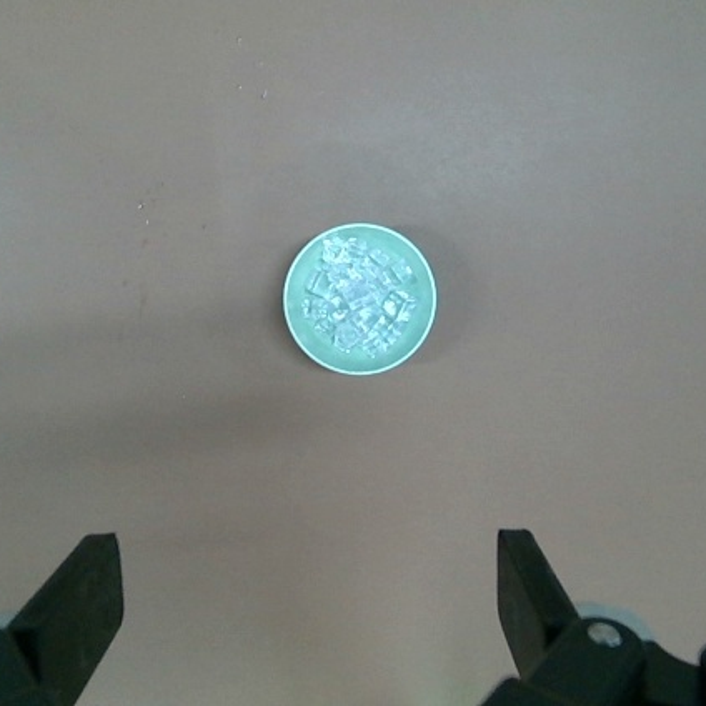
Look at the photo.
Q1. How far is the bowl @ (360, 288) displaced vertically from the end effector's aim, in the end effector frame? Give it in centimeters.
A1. up by 2.8 centimetres

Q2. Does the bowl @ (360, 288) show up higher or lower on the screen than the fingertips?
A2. higher

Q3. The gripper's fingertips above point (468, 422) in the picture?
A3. no

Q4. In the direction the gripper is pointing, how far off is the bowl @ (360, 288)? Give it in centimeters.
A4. 43.4 centimetres

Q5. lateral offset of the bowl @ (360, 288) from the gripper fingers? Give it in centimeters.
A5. right by 2.3 centimetres

